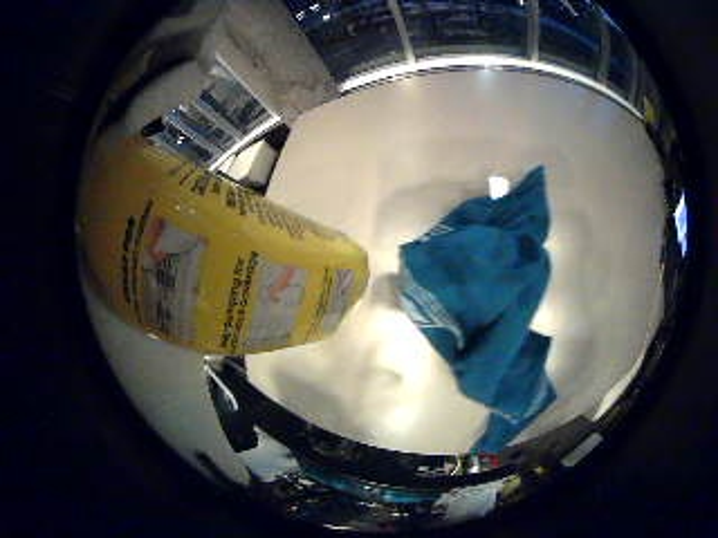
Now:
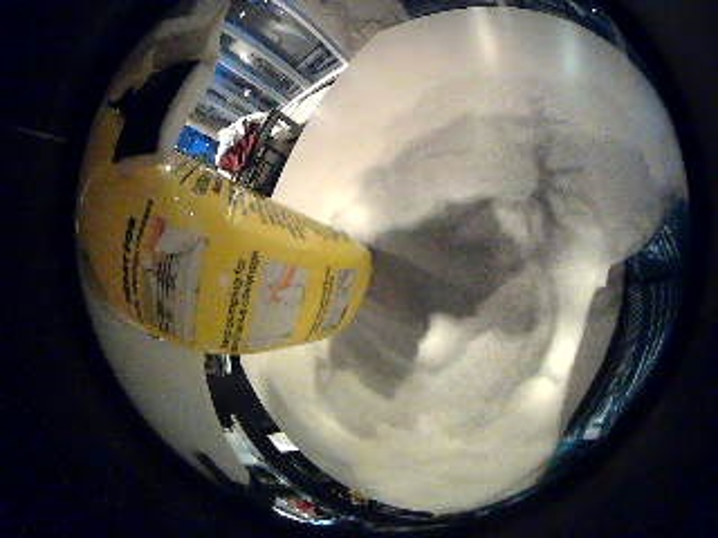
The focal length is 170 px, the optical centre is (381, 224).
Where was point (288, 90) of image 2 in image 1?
[221, 140]
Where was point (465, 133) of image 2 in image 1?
[340, 214]
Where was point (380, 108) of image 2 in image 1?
[305, 199]
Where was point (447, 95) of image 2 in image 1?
[334, 192]
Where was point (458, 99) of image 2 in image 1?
[339, 195]
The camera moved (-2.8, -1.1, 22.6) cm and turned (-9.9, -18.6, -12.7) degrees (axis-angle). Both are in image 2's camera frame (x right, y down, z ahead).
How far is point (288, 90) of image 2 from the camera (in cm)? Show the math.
Match in image 1: (221, 140)
Lens distortion: too large to triangulate
Depth by eye ≈ 235.7 cm
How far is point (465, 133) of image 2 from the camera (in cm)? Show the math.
Match in image 1: (340, 214)
Lens distortion: too large to triangulate
Depth by eye ≈ 12.2 cm
